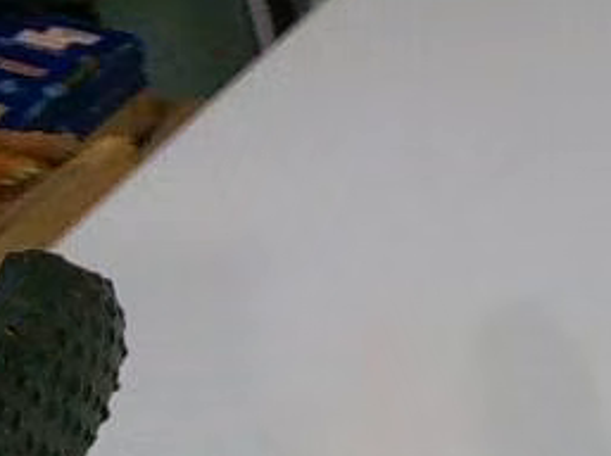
Seen from the camera, pixel (343, 5) lies at a depth of 36.9 cm.
The distance between the lens and pixel (267, 452) is 18.5 cm.
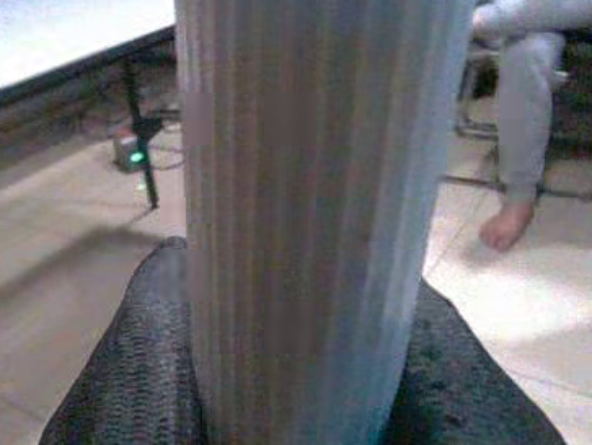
Seen from the camera, pixel (155, 346) lies at a depth of 6.6 cm.
The distance between the lens and pixel (333, 444) is 6.2 cm.
